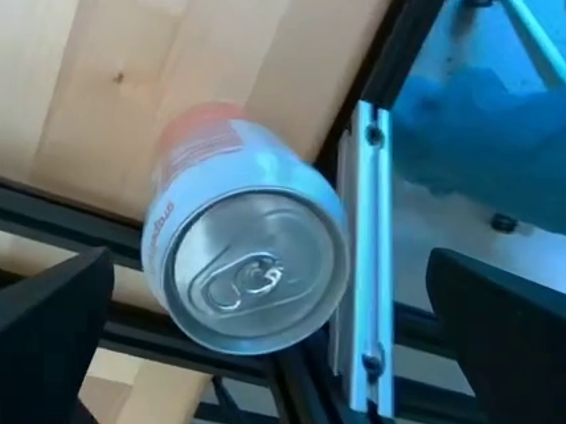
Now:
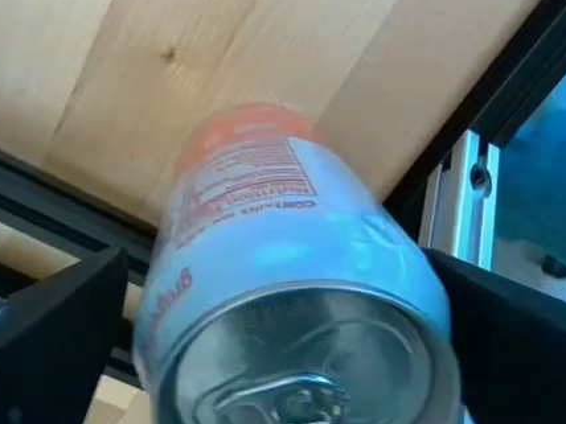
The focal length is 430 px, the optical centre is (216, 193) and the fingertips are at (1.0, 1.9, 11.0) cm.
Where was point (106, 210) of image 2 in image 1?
[91, 210]
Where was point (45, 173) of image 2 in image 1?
[33, 188]
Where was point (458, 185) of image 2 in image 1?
[357, 143]
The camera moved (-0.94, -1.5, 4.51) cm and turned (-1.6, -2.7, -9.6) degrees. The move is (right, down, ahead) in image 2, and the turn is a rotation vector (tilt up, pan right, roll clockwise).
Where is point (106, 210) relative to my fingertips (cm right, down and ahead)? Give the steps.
In image 1: (91, 210)
Lens distortion: small
Corrected for the turn = (91, 210) rotated by (1.6, 2.7, 9.6) degrees = (113, 179)
Parallax in y = 179 - 210 = -31 px
Pixels from centre = 179 - 193 = -14 px
Depth = (focal length * move down - pixels from centre * move ahead) / parallax = (430 * (-1.5) - (-14) * 4.51) / (-31) = (-645 - (-63.14)) / (-31) = -581.86 / (-31) = 18.8 cm
Right of the camera = (x - centre x) * depth / focal length = (106 - 216) * 18.8 / 430 = -4.8 cm
Down from the camera = (y - centre y) * depth / focal length = (210 - 193) * 18.8 / 430 = 0.7 cm
Offset = (right, down, depth) - fingertips = (-4.8, 0.7, 18.8) - (1.0, 1.9, 11.0) = (-5.8, -1.2, 7.8) cm
Between the fingers? no
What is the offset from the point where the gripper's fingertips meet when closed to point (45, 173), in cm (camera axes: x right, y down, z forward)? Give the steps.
In image 1: (33, 188)
Lens distortion: small
Corrected for the turn = (33, 188) rotated by (1.6, 2.7, 9.6) degrees = (60, 148)
Parallax in y = 148 - 173 = -25 px
Pixels from centre = 148 - 193 = -45 px
Depth = (focal length * move down - pixels from centre * move ahead) / parallax = (430 * (-1.5) - (-45) * 4.51) / (-25) = (-645 - (-202.95)) / (-25) = -442.05 / (-25) = 17.7 cm
Right of the camera = (x - centre x) * depth / focal length = (45 - 216) * 17.7 / 430 = -7.0 cm
Down from the camera = (y - centre y) * depth / focal length = (173 - 193) * 17.7 / 430 = -0.8 cm
Offset = (right, down, depth) - fingertips = (-7.0, -0.8, 17.7) - (1.0, 1.9, 11.0) = (-8.0, -2.7, 6.7) cm
Between the fingers? no
